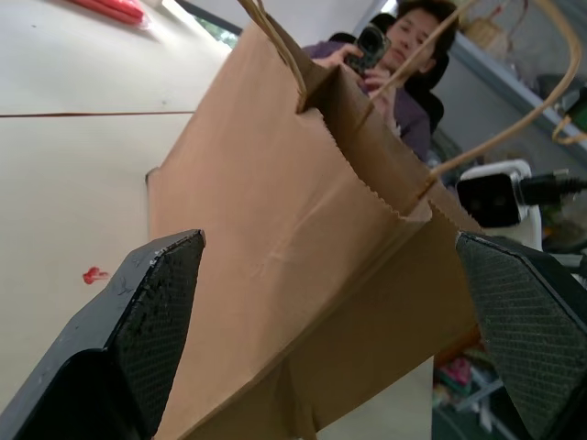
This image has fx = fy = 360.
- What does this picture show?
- A brown paper bag with cord handles lies on a pale tabletop between two dark gripper fingers, with a person holding a camera behind it.
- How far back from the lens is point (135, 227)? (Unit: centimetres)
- ~24.2 cm
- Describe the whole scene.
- The view is tilted, with a brown paper bag in the middle and a dark textured gripper finger on each side. The pale tabletop has a small red mark on it and a red item near the top left. In the blurry background, a person in a purple top holds up a camera, and there are cluttered shelves on the right.
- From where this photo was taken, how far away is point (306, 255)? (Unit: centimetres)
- ~11.1 cm
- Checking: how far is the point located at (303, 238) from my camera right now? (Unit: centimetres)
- ~11.2 cm
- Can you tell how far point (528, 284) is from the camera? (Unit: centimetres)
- ~7.0 cm
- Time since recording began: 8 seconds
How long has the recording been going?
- 8 seconds
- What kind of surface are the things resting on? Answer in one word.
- Table
